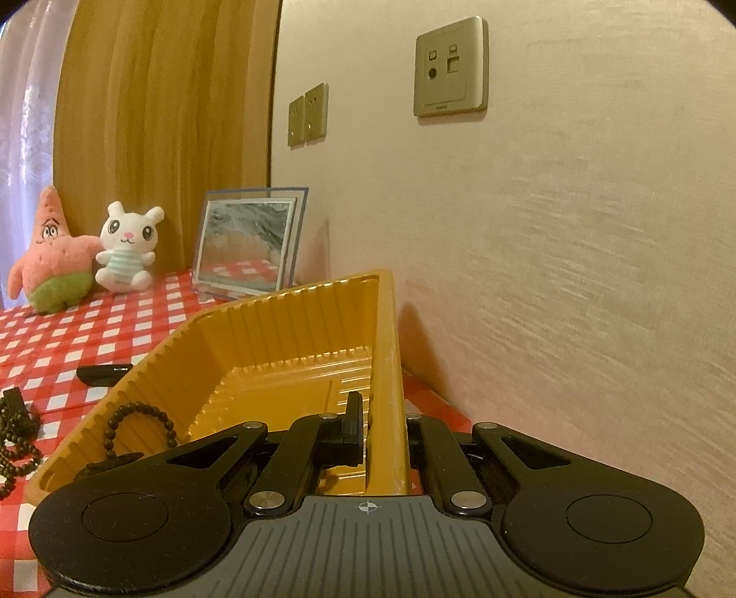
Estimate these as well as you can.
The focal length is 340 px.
From where this photo was taken, how far away is the point at [333, 284]? (Unit: centimetres)
=> ~27.3cm
What's the camera depth reading for the point at [332, 178]? (Unit: centimetres)
=> ~43.6cm
If I'm looking through this camera, how far away is the point at [486, 152]? (Unit: centimetres)
=> ~21.6cm
Is it the point at [633, 251] or the point at [241, 112] that's farther from the camera?
=> the point at [241, 112]
Please estimate how far the point at [564, 399] lies from the point at [259, 405]. (Unit: centimetres)
=> ~21.9cm
